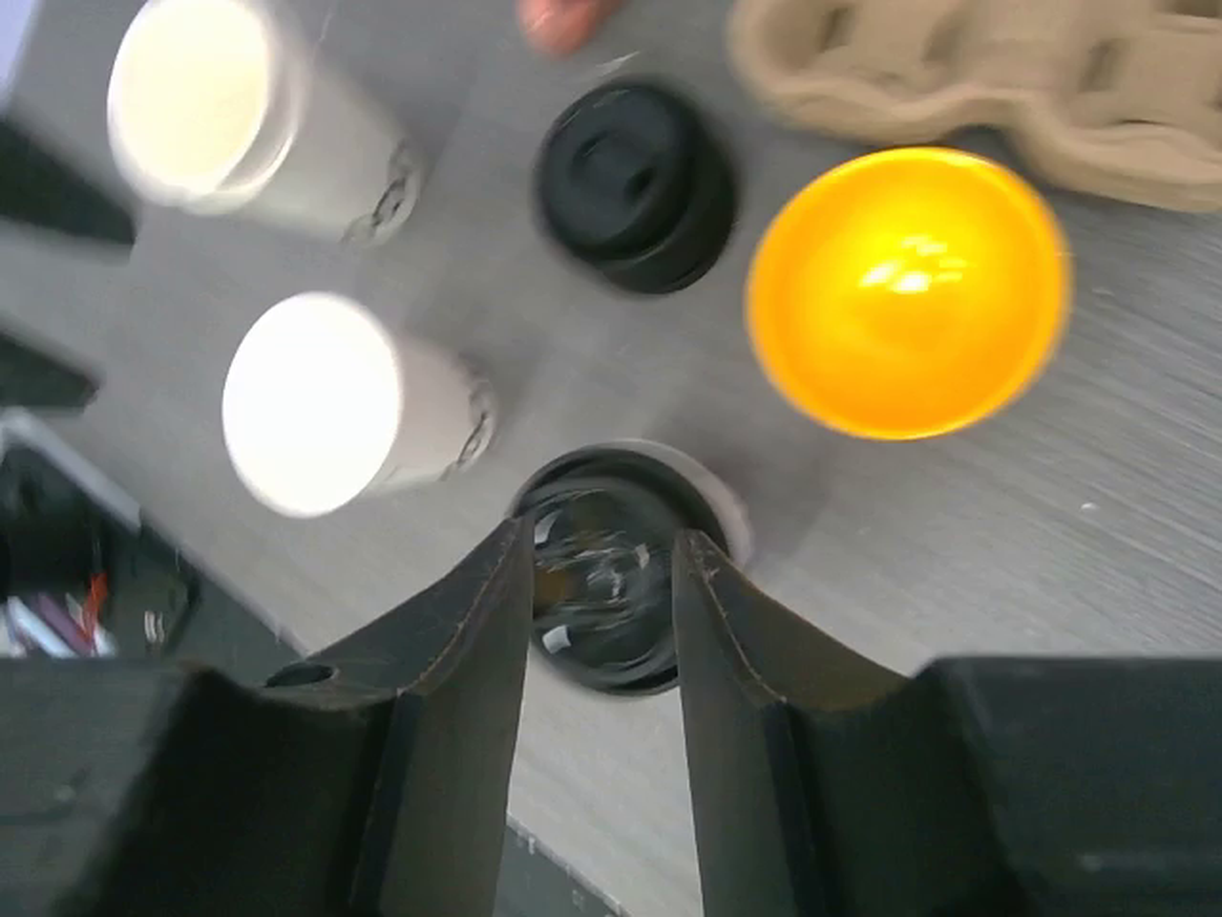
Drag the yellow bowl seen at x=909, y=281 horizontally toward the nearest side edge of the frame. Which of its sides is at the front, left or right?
right

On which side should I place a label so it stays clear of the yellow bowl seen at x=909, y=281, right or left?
left

